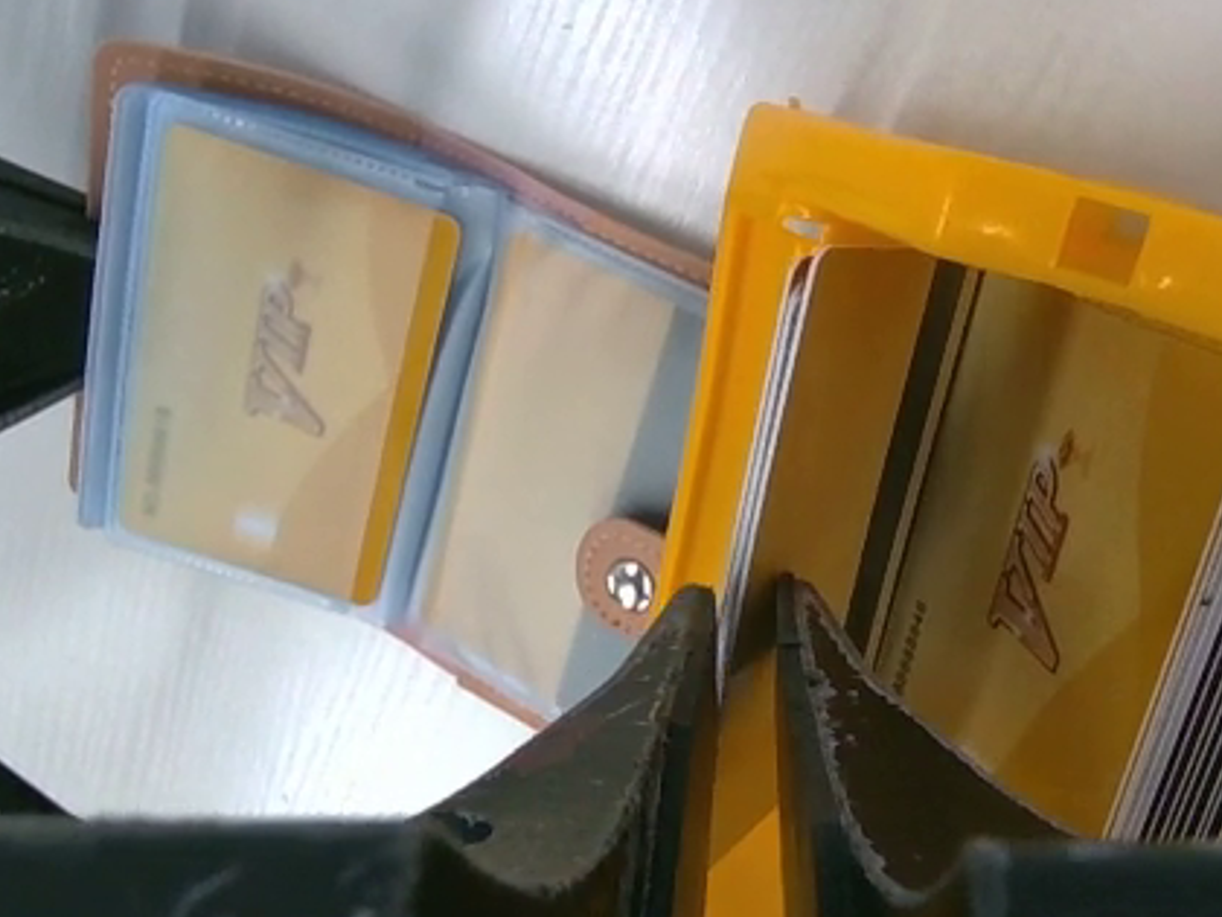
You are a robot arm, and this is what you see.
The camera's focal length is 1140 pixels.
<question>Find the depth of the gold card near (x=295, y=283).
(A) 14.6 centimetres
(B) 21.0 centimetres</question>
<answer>(B) 21.0 centimetres</answer>
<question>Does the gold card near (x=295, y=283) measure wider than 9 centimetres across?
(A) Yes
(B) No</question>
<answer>(B) No</answer>
